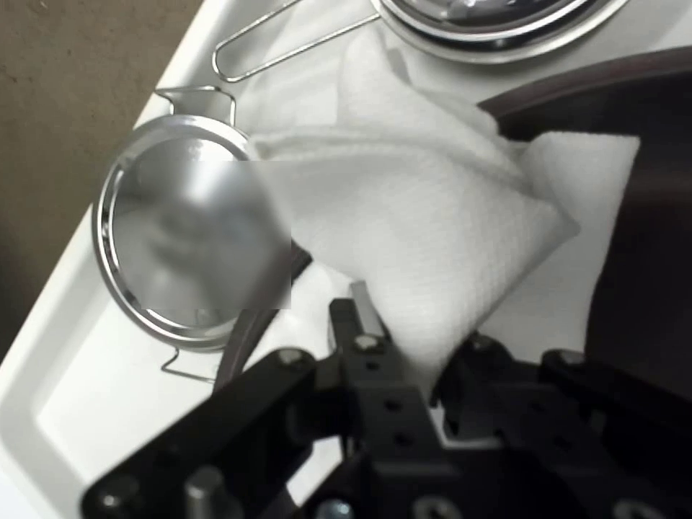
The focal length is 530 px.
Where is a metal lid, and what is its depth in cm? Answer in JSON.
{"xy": [184, 225], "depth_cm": 22.8}
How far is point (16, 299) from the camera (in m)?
1.563
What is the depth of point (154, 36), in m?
1.200
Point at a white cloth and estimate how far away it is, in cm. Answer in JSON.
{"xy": [421, 206], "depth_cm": 13.5}
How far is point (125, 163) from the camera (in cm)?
23.8
